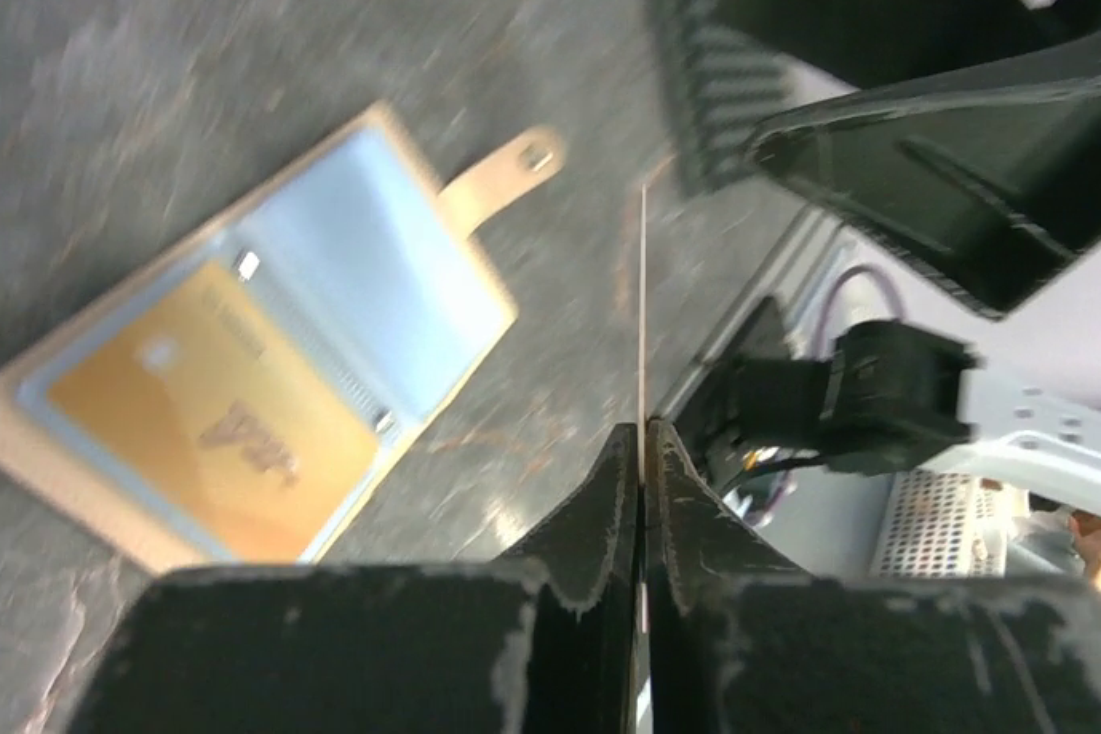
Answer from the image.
Guess how far the gold card at (203, 422) is from the lens.
Answer: The gold card at (203, 422) has a depth from the camera of 0.198 metres.
What would a ruler say the gold card at (203, 422) is, lengthwise?
Answer: Physically, the gold card at (203, 422) is about 0.085 metres in length.
